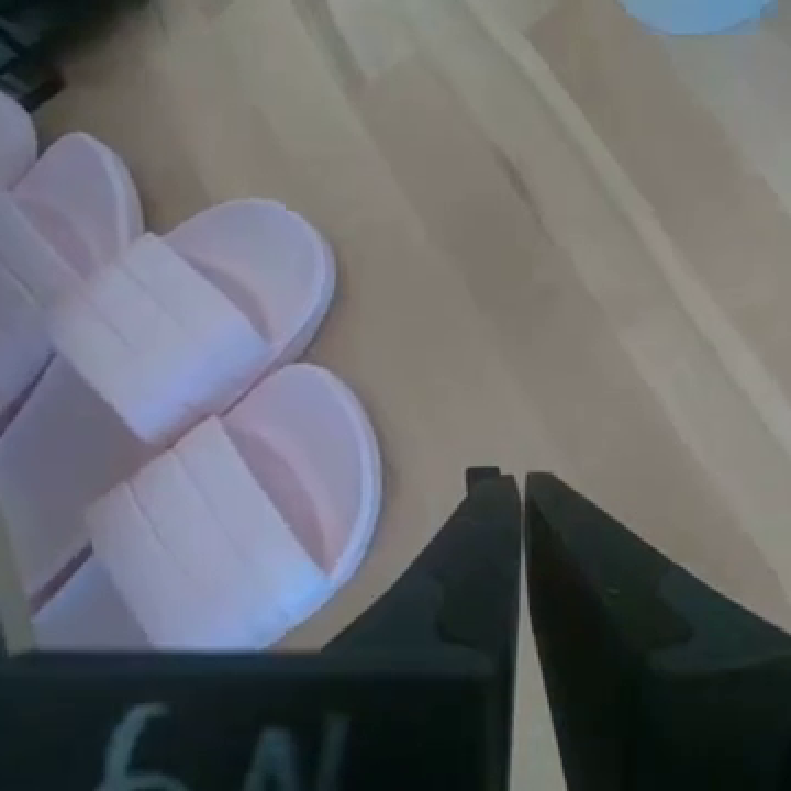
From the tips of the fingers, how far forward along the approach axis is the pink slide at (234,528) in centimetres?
Still 17.1 cm.
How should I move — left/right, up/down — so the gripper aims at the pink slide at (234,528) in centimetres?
10.9 cm to the left and 10.8 cm down, roughly.
